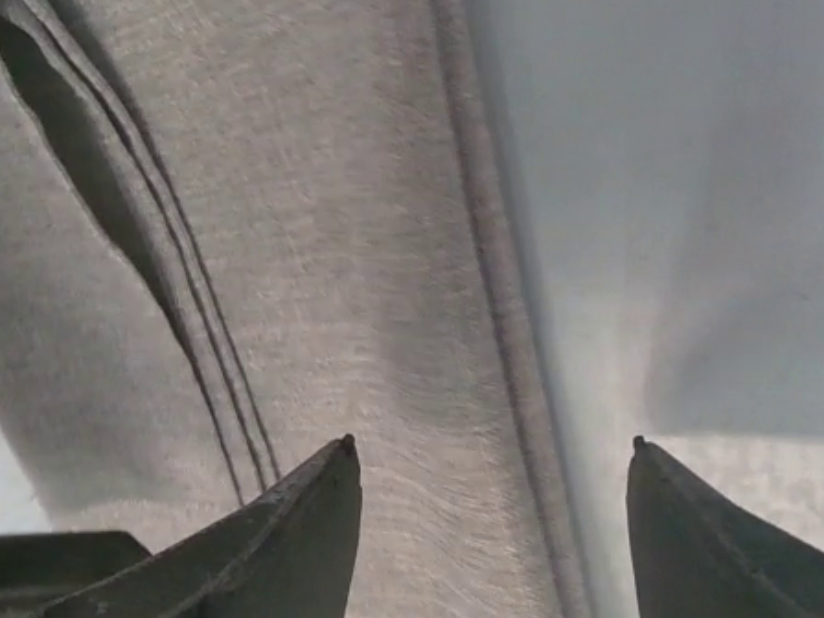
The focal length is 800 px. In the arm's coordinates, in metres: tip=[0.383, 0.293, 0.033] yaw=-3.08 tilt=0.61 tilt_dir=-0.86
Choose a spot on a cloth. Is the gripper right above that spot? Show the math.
Cloth: pixel (149, 122)
Where the gripper would land: (525, 420)
Error right in the image ≈ -0.090 m
Error up in the image ≈ 0.056 m
Image right, in the arm's axes = (cos(yaw), sin(yaw)) = (cos(-3.08), sin(-3.08)) = (-0.998, -0.062)
Image up, in the arm's axes = (-sin(yaw), cos(yaw)) = (0.062, -0.998)
Move = error right × image right + error up × image up = -0.090 × (-0.998, -0.062) + 0.056 × (0.062, -0.998) = (0.093, -0.050) m
Target = tip + move = (0.383, 0.293) + (0.093, -0.050) = (0.476, 0.243) m
Distance to move = √(0.093² + (-0.050)²) = 0.106 m
Lined up (within 0.02 m)? 0.106 ≥ 0.02, so no
